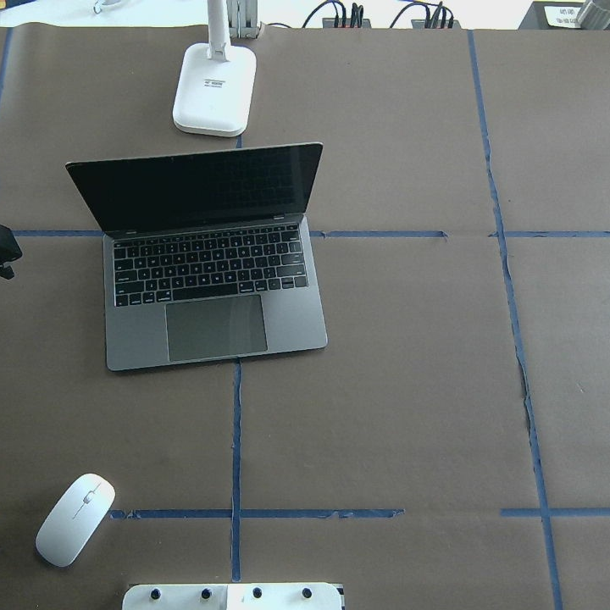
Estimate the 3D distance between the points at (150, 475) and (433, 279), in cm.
48.7
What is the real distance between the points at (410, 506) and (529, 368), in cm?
25.6
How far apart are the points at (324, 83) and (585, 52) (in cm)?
46.5
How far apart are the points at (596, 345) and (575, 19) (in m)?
0.648
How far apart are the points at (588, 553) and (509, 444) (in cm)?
15.6
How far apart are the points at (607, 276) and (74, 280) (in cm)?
78.9
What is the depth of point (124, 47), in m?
1.024
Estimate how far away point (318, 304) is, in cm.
85.0
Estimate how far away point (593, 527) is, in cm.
75.8
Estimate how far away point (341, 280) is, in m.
0.870
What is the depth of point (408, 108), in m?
0.981
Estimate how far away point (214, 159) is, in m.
0.912
